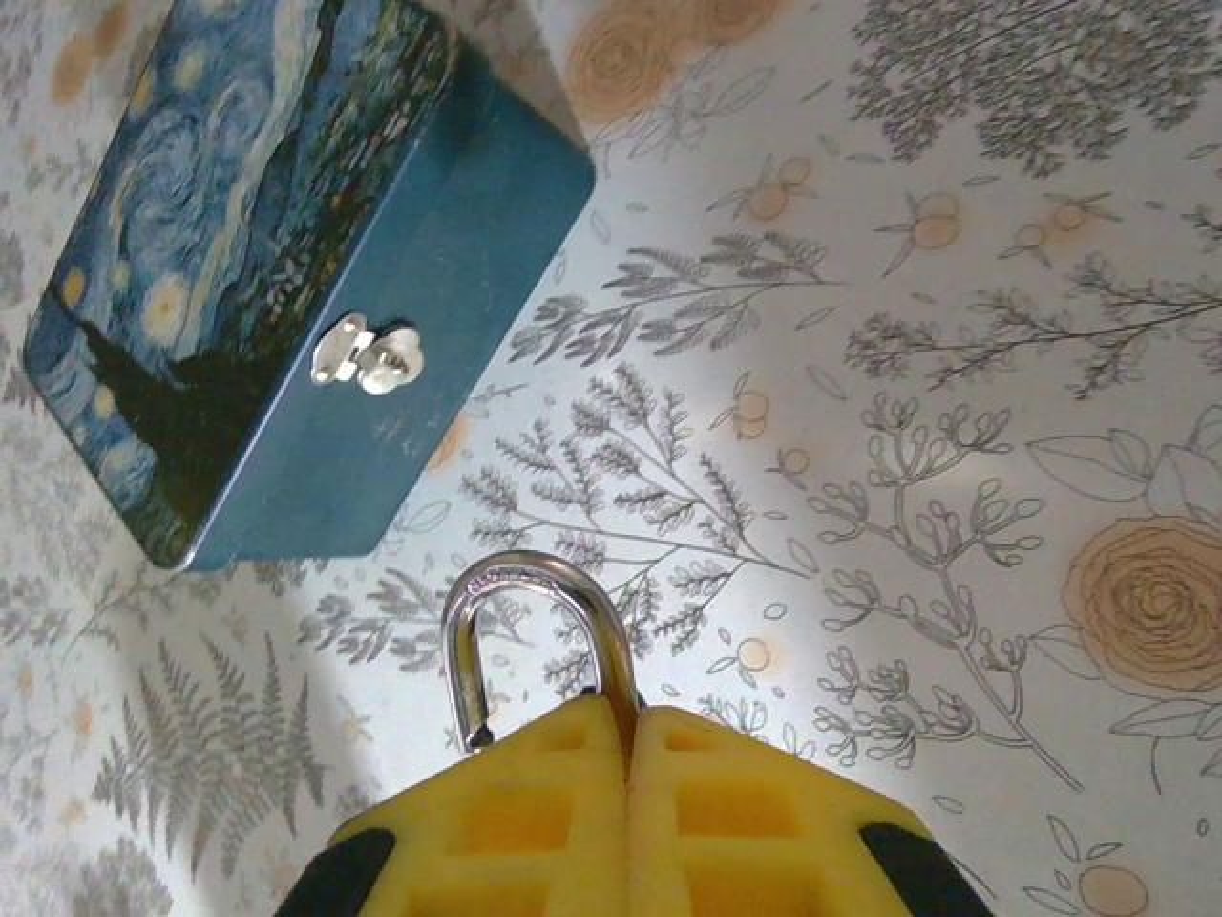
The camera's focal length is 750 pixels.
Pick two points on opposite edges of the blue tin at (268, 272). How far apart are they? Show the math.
Real size: about 14.4 cm
Edge pixels: (100, 170), (469, 394)
Apparent size = sqrt((469 - 100)^2 + (394 - 170)^2) = 432 px
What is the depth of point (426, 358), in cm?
23.3
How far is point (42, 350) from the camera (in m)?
0.258
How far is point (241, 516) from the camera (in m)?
0.215
